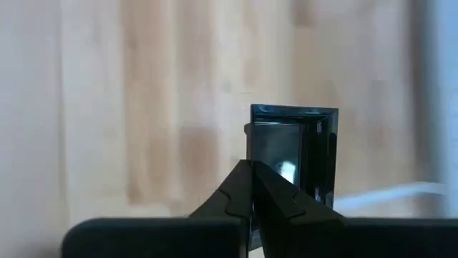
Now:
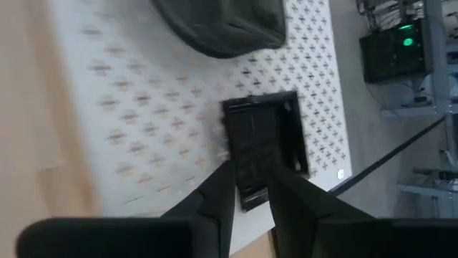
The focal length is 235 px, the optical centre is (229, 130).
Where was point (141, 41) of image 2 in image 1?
out of view
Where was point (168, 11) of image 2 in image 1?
out of view
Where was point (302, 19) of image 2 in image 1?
out of view
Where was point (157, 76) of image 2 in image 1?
out of view
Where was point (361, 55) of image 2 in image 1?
out of view
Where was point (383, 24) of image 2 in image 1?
out of view
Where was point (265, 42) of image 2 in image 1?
out of view
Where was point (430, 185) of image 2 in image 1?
out of view
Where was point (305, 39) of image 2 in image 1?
out of view
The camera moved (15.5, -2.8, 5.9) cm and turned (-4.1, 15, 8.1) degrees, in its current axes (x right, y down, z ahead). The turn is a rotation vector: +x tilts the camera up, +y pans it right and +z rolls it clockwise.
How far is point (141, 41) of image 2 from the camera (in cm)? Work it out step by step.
In image 1: out of view, so can't triangulate
Depth by eye ≈ 11.7 cm
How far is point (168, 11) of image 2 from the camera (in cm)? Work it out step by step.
In image 1: out of view, so can't triangulate
Depth by eye ≈ 10.0 cm
